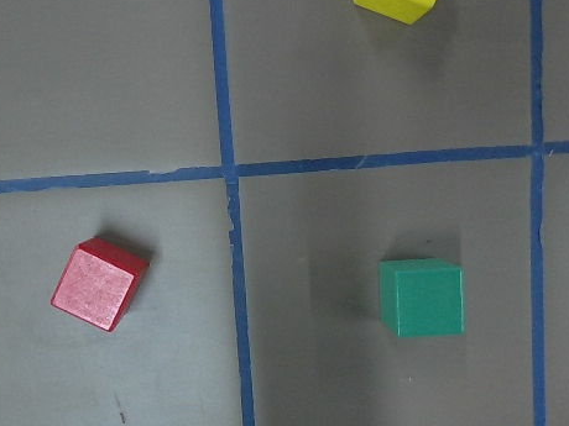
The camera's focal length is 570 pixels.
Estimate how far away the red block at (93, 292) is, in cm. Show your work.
True size ≈ 6.1 cm
Opposite edges: (81, 317), (116, 247)
Apparent size = √((116 − 81)² + (317 − 247)²) = 78 px
Distance = focal length × true size / apparent size = 570 × 6.1 / 78 = 44.6 cm
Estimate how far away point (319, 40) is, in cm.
43.7
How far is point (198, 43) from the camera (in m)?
0.436
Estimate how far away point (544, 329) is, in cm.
46.7
